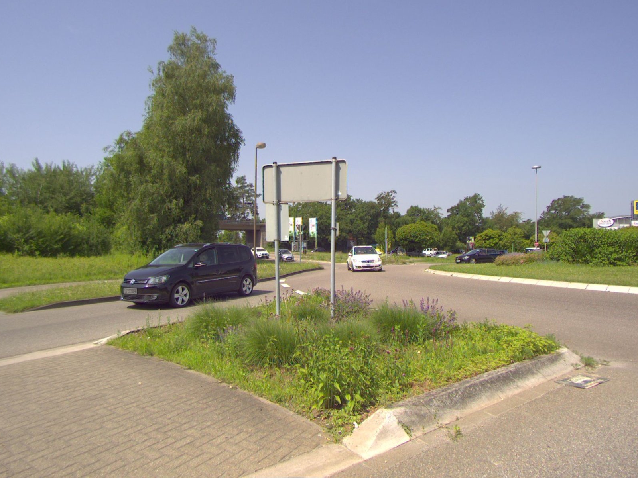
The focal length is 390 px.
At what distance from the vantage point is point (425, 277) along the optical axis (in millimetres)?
15981

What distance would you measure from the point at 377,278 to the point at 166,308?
353 inches

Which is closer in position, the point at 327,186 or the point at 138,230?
the point at 327,186

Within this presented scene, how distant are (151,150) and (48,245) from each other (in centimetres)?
1017

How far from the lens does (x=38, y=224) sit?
76.2 ft

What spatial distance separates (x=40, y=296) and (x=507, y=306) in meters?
11.6

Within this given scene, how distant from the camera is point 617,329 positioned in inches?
267

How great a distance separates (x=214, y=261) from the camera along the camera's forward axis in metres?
10.8

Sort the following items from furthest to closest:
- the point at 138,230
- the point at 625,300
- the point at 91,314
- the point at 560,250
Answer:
the point at 138,230, the point at 560,250, the point at 625,300, the point at 91,314

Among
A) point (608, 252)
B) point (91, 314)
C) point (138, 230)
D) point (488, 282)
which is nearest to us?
point (91, 314)

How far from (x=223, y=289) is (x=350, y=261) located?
13373 mm

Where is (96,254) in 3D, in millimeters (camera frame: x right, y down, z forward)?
(-14475, 977, 24733)

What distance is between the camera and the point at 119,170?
2967 centimetres

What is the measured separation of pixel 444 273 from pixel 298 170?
37.8 ft

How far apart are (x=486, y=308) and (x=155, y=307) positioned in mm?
7792

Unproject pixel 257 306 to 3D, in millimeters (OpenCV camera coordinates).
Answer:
(-1412, 1491, 8929)

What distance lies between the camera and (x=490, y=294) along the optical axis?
35.5 feet

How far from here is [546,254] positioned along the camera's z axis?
19891 millimetres

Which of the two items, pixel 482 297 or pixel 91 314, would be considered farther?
pixel 482 297

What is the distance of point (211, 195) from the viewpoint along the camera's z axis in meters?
31.9

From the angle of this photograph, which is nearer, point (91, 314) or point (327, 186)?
point (327, 186)

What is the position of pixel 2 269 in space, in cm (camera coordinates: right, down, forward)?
(-1476, 138, 1748)

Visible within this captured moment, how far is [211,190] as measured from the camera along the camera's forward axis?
31.4m
